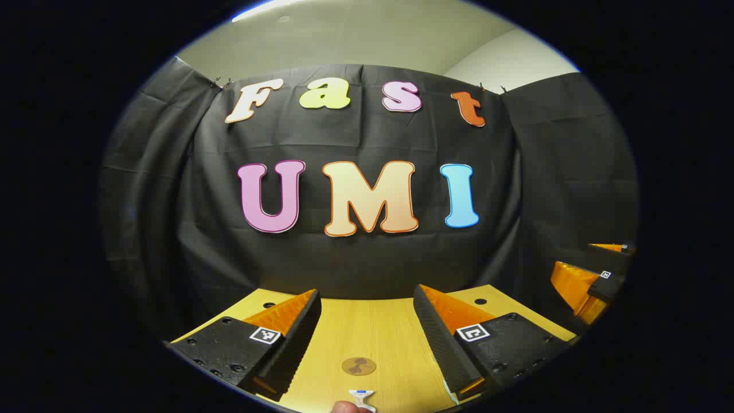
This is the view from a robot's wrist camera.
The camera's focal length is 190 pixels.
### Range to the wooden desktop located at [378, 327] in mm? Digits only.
468

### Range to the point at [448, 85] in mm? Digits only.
697

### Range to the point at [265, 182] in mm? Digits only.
604

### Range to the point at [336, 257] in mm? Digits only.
653

